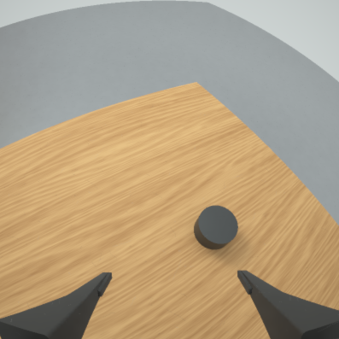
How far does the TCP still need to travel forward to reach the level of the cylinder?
About 121 mm.

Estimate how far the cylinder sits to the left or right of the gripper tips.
Right by 45 mm.

